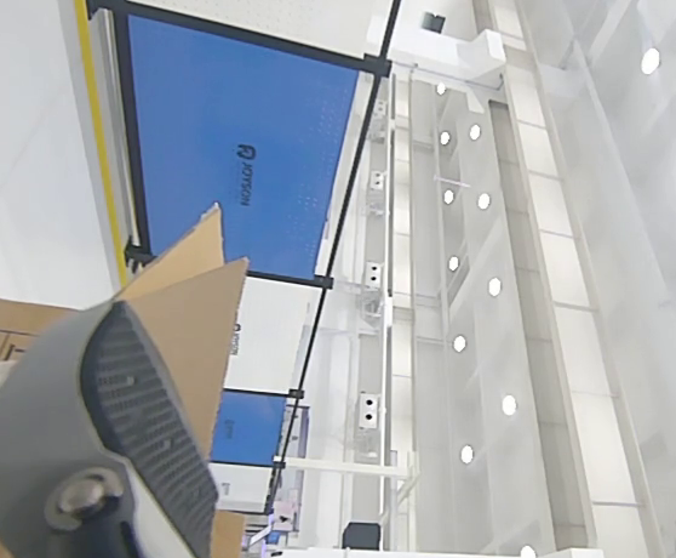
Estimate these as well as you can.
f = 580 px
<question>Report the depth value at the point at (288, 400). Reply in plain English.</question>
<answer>The point at (288, 400) lies at roughly 14.8 feet from the camera.</answer>
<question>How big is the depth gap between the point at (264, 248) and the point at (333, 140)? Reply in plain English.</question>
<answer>Compared with the point at (333, 140), the point at (264, 248) is farther from the lens by 1.9 feet.</answer>
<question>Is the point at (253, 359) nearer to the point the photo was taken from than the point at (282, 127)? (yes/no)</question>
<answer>No</answer>
